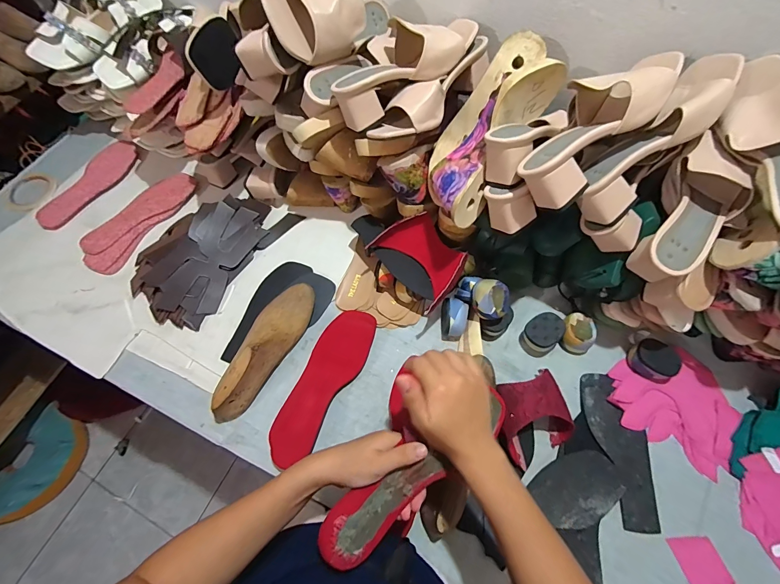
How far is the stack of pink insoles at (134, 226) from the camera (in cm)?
70.6
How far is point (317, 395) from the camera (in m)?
0.55
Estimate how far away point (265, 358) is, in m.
0.52
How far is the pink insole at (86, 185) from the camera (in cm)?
75.5
